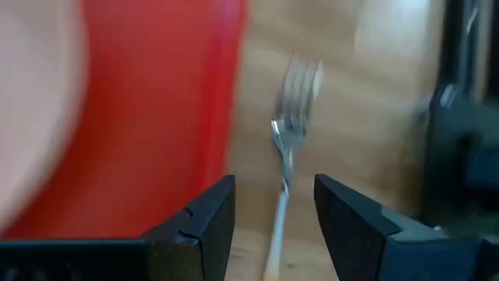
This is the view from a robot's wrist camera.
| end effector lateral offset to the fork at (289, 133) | right 1.7 centimetres |
